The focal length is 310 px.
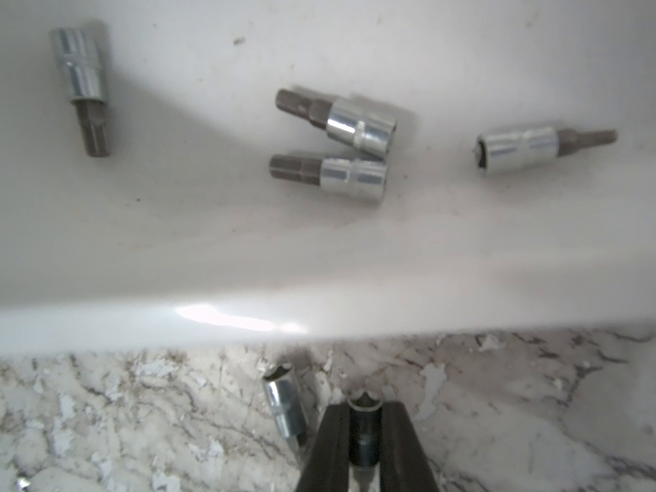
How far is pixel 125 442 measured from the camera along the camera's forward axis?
0.12 meters

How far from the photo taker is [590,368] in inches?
3.28

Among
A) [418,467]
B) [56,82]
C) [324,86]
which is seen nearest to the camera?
[418,467]

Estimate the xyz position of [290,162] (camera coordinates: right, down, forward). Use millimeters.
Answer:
(-10, -22, 90)

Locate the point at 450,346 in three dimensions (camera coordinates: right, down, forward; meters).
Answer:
(0.037, 0.028, 0.091)

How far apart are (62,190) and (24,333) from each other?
5.1cm

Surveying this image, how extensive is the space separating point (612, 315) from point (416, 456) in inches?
2.61

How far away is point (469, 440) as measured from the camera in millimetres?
92

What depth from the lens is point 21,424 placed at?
12.6 centimetres

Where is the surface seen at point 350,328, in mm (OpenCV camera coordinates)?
(7, 24, 97)

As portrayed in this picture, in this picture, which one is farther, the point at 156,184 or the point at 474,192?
the point at 156,184

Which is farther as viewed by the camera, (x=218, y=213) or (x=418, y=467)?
(x=218, y=213)

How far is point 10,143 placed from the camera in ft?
0.38

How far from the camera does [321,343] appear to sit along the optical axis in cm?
9.9

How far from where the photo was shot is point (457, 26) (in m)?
0.08

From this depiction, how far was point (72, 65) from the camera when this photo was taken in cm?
9.9

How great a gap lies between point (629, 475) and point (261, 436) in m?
0.11

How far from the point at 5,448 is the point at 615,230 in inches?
8.49

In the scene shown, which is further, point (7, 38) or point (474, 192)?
point (7, 38)

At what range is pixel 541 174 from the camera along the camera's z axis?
7.9 centimetres

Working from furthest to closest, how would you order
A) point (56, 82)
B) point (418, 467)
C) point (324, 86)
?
1. point (56, 82)
2. point (324, 86)
3. point (418, 467)

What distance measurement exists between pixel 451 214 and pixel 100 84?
0.11 m
